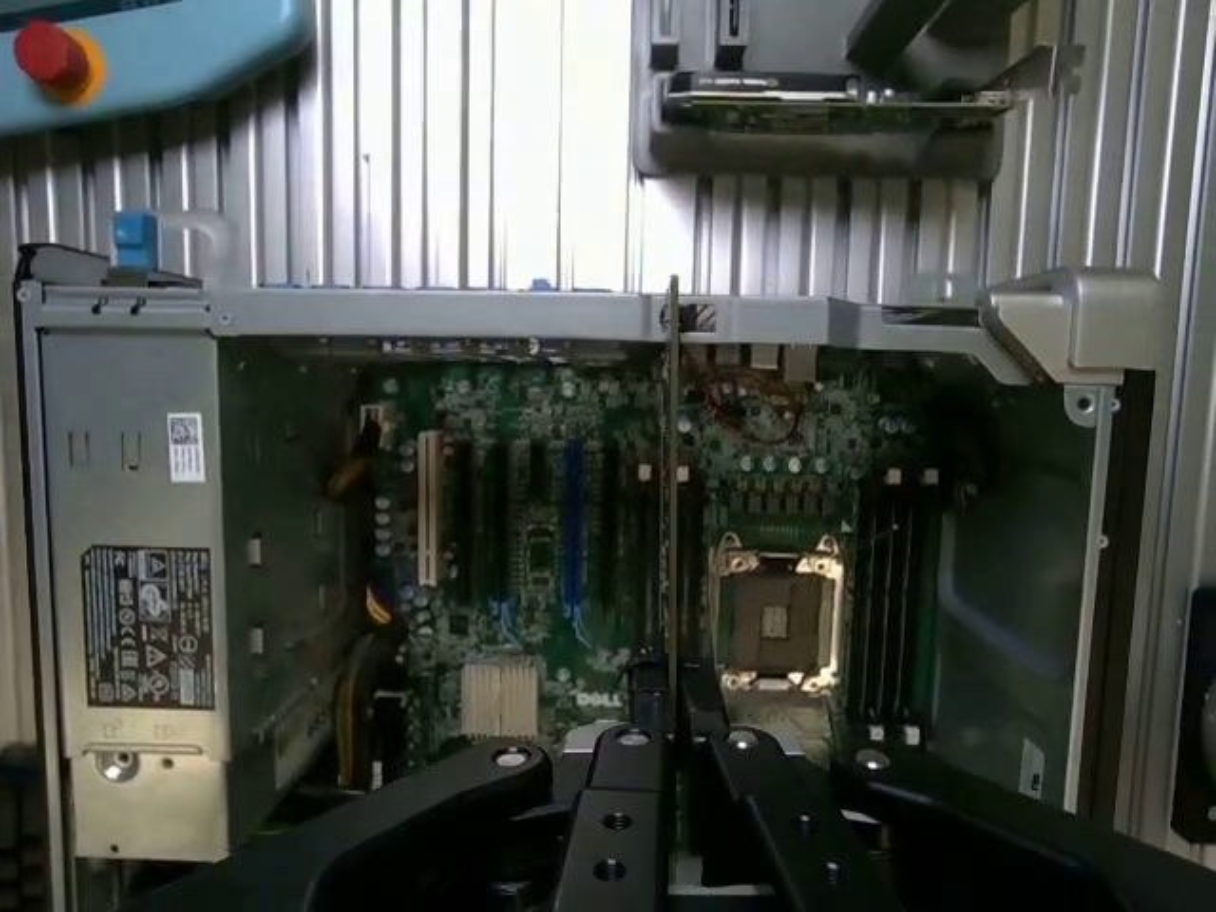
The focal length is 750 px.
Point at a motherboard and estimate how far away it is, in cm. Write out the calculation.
Location: (517, 536)
Endpoints: (371, 563), (863, 543)
Size in pixels = sqrt((863 - 371)**2 + (563 - 543)**2) = 492 px
Actual size ~ 28.1 cm
Distance from the camera = focal length * actual size / size in pixels = 750 * 28.1 / 492 = 42.8 cm
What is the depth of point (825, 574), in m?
0.424
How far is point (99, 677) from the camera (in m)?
0.286
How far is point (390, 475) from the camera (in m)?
0.424
